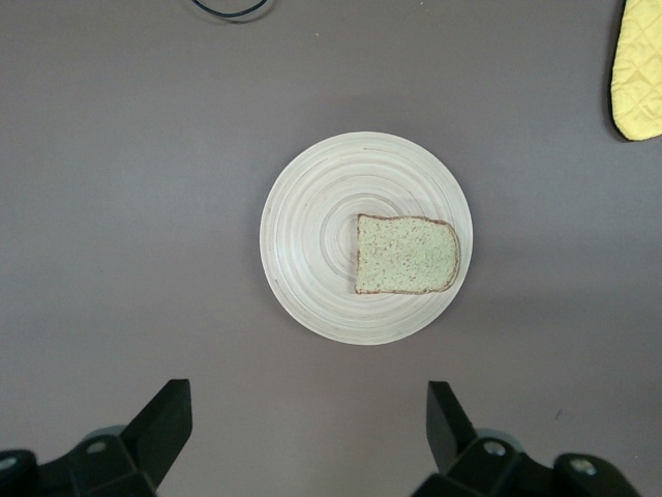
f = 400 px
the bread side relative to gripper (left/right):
Right
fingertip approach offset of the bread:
41.3 cm
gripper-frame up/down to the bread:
Up: 2.4 cm
